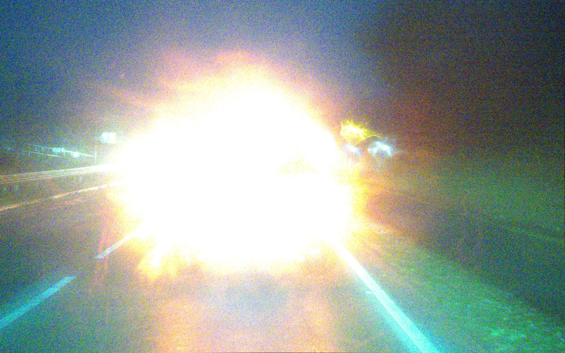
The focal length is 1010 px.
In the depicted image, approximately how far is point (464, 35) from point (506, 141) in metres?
7.29

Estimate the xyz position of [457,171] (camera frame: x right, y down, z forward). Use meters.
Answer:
(7.21, -0.06, 41.13)

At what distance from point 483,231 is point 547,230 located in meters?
2.86

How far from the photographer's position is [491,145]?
36350 mm

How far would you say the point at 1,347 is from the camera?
7.95 meters

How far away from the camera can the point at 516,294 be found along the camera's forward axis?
10.0 meters

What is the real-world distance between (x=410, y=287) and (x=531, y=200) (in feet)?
52.2

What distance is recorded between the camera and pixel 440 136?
48000mm

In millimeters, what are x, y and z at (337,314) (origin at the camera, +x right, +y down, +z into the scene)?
(544, 1340, 9590)

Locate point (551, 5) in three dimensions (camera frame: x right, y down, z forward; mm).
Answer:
(7245, -4461, 26988)

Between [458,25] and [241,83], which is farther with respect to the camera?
[458,25]

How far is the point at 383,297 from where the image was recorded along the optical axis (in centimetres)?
1089

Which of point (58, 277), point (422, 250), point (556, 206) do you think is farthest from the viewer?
point (556, 206)

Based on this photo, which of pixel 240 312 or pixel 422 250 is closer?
pixel 240 312

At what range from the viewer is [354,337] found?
334 inches

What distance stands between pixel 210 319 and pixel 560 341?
3.37m

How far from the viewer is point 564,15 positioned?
89.1 feet

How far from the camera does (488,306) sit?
30.9ft

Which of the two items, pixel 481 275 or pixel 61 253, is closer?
pixel 481 275

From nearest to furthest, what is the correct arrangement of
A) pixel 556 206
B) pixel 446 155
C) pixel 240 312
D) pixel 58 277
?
pixel 240 312, pixel 58 277, pixel 556 206, pixel 446 155

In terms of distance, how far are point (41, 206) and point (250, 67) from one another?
15680 millimetres

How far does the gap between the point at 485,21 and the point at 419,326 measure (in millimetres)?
32753

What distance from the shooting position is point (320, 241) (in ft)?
36.4
